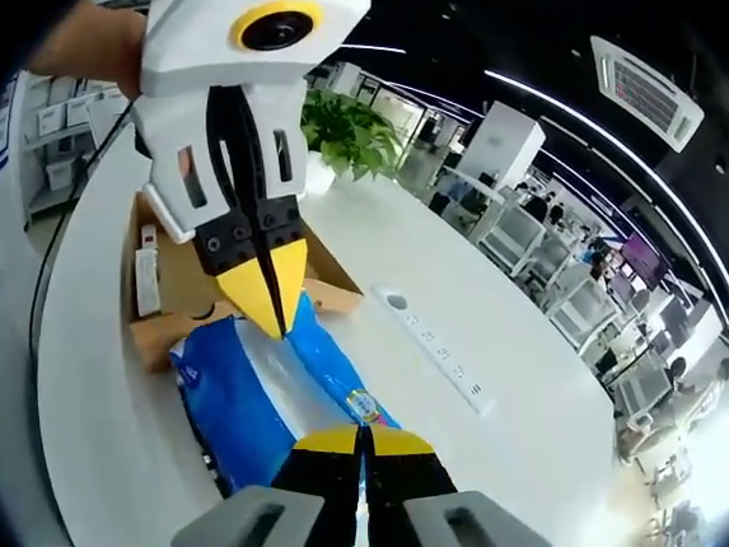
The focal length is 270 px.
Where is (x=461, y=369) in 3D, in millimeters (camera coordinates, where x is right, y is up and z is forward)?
(165, -161, 415)

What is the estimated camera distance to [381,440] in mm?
85

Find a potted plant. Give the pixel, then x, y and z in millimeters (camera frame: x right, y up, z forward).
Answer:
(346, 131), at (-44, 358, 607)

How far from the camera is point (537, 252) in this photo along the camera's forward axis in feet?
7.406

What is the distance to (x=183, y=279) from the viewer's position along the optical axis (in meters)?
0.334

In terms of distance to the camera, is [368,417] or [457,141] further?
[457,141]

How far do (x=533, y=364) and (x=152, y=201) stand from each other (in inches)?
27.40

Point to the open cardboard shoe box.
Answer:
(159,342)

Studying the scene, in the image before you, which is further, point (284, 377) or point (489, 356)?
point (489, 356)

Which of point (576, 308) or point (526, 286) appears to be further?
point (526, 286)

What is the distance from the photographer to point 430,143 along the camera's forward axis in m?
5.685

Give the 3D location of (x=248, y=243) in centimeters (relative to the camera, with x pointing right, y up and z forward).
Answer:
(-5.0, 1.4, 10.8)

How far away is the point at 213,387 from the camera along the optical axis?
11.3 centimetres

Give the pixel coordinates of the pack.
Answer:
(246,397)

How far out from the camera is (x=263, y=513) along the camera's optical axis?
1.57 inches

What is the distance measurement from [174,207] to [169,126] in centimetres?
3.3

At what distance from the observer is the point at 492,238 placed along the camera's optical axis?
7.348 ft

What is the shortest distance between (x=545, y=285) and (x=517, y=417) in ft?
8.495

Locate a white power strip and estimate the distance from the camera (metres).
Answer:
(435, 351), 0.426 metres

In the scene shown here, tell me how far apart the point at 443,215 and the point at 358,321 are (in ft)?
12.698

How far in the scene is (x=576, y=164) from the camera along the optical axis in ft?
14.162
